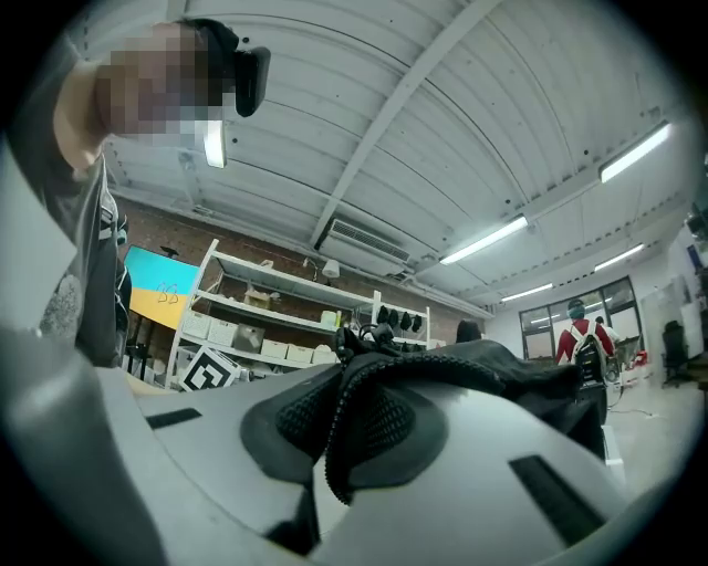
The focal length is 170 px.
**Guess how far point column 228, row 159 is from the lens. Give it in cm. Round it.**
144

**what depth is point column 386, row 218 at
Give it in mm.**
2192

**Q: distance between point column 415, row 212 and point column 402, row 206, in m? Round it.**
0.21

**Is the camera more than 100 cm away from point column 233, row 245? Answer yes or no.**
Yes

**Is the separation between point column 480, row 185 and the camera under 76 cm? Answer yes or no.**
No

